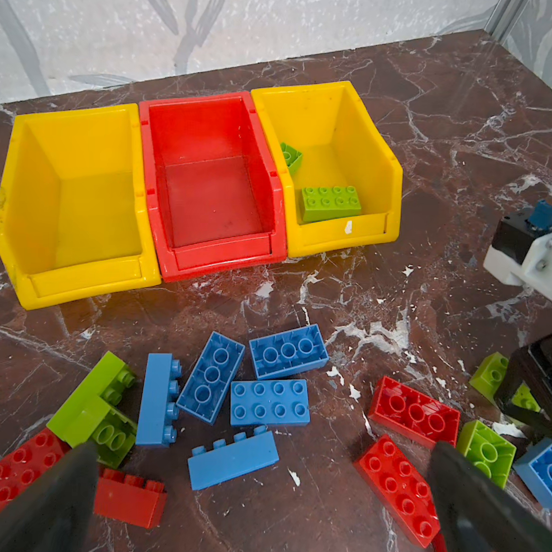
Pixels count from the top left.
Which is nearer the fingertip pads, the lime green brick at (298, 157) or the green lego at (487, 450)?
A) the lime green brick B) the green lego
B) the green lego
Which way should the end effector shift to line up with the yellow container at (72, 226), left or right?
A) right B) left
B) left
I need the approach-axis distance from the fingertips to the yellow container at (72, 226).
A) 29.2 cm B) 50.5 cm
A) 29.2 cm
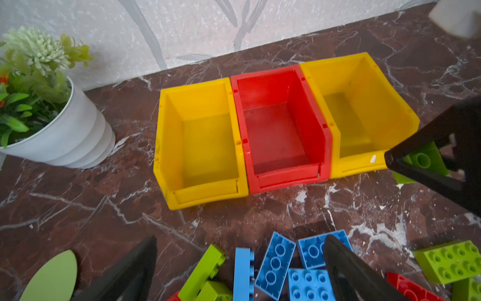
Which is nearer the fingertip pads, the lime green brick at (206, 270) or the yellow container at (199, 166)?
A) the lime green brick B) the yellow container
A) the lime green brick
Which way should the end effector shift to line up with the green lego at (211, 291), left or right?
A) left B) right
A) left
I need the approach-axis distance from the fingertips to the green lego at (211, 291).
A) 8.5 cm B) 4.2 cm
B) 4.2 cm
